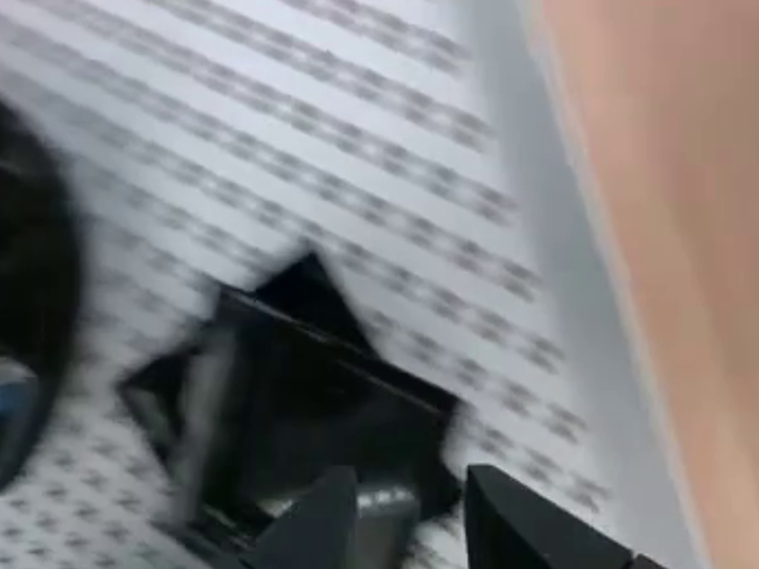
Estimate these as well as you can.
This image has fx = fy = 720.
Question: To get my fingers lined up with the square plate at 307,409, which way and how far do I move sideways?
Answer: 0.022 metres to the left, roughly.

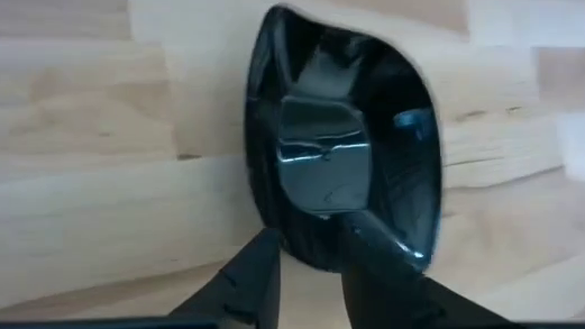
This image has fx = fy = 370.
Question: To get my fingers lined up with the small black mini plate at 413,167, which way and how far do I move sideways?
Answer: 0.039 metres to the right, roughly.

